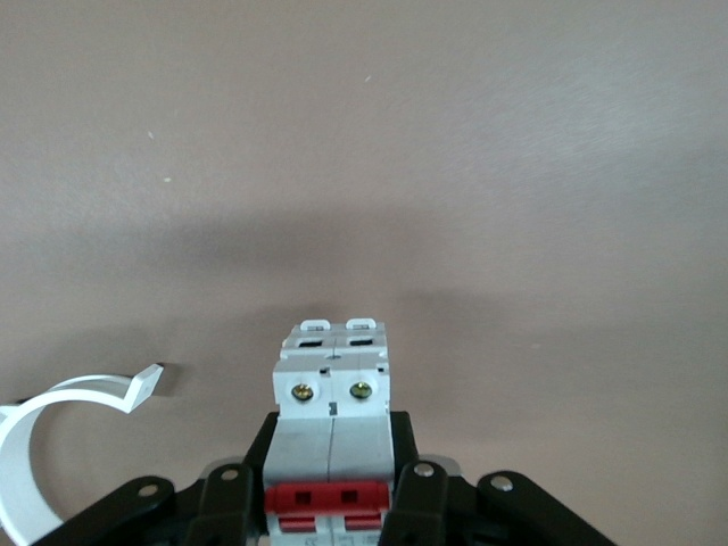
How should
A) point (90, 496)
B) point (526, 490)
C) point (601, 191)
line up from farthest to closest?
1. point (90, 496)
2. point (601, 191)
3. point (526, 490)

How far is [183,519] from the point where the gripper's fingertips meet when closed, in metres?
0.07

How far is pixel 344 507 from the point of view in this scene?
0.11 metres

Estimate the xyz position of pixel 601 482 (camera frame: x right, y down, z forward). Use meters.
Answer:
(0.128, 0.114, 0.239)

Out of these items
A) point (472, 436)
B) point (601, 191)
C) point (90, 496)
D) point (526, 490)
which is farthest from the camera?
point (90, 496)

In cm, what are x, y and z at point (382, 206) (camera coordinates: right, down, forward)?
(0.8, -3.4, 22.1)

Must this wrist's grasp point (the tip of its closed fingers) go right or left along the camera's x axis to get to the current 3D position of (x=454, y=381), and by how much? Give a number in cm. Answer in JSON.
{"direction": "right", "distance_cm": 5.8}

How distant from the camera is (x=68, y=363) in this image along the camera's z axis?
25.2 cm

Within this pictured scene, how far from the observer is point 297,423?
0.13 metres

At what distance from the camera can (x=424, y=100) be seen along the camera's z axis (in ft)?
0.69

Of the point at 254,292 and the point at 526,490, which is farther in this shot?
the point at 254,292

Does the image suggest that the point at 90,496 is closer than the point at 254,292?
No

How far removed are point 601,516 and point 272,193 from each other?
251 mm

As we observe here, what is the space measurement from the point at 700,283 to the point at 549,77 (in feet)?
0.41

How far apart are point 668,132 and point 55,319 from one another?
0.33 meters

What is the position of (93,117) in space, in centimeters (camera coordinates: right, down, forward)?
(-14.0, -8.1, 22.4)

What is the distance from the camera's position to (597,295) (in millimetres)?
220

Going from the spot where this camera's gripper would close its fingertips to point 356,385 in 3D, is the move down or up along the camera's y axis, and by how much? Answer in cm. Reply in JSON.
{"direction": "up", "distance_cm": 2.7}

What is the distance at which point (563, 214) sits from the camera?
21.4 cm

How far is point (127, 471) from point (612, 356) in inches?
11.16

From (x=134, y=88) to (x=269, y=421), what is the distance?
0.18 m

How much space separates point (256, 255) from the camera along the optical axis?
0.23 metres

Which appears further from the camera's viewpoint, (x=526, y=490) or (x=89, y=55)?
(x=89, y=55)

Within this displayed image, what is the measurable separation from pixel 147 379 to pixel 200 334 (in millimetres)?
36

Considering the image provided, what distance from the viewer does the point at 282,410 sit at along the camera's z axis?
0.13 meters

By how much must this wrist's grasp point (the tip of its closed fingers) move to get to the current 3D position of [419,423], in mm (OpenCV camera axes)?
(40, 22, 77)

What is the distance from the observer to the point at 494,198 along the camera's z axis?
215 mm
